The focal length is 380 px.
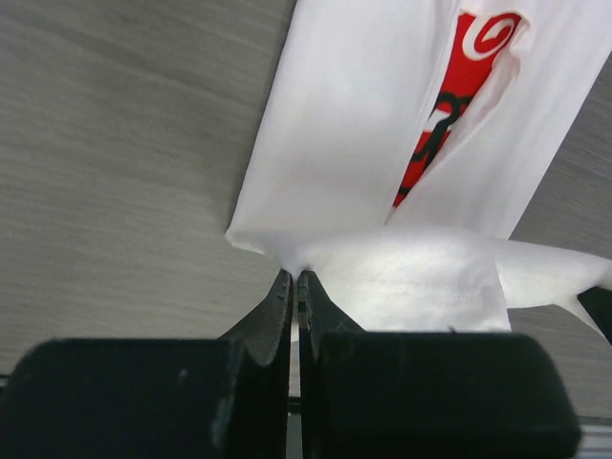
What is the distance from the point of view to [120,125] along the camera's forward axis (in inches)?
8.70

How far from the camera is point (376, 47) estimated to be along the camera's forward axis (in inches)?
9.61

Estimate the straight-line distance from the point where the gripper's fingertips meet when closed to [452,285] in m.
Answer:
0.088

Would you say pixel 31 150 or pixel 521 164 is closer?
pixel 31 150

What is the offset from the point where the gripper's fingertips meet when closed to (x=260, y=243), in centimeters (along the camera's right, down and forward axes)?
(-3.0, -1.0, 12.1)

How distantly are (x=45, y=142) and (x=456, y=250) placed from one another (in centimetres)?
23.6

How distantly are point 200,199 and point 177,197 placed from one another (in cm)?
1.5

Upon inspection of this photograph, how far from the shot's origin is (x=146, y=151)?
23.1 centimetres

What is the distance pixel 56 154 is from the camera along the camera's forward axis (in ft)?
0.712

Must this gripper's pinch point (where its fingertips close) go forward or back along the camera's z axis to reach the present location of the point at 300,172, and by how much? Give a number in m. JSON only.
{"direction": "forward", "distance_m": 0.113}

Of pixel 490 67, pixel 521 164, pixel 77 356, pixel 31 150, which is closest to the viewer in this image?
pixel 77 356

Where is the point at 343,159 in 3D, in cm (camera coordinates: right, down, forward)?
(2.6, -5.1, 26.5)

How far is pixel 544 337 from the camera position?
41.7cm

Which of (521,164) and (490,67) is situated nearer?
(490,67)

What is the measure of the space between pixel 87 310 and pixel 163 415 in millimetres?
269

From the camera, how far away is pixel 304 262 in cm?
15.8

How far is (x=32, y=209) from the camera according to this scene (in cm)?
22.4

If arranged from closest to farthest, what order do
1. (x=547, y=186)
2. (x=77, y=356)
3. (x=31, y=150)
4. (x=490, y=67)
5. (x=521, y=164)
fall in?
(x=77, y=356) < (x=31, y=150) < (x=490, y=67) < (x=521, y=164) < (x=547, y=186)

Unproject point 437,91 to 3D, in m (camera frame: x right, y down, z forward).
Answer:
(0.093, -0.100, 0.266)

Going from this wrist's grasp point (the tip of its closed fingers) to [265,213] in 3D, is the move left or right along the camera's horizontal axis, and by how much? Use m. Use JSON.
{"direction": "left", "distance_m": 0.026}

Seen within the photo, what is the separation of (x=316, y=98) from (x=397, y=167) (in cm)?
8.0

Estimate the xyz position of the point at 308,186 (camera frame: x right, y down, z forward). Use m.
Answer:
(0.001, -0.032, 0.269)

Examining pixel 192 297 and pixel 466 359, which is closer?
pixel 466 359

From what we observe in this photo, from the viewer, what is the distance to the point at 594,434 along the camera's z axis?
1.755 ft

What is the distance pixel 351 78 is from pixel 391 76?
29 millimetres

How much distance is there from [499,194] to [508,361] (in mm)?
322

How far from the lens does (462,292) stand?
0.191m
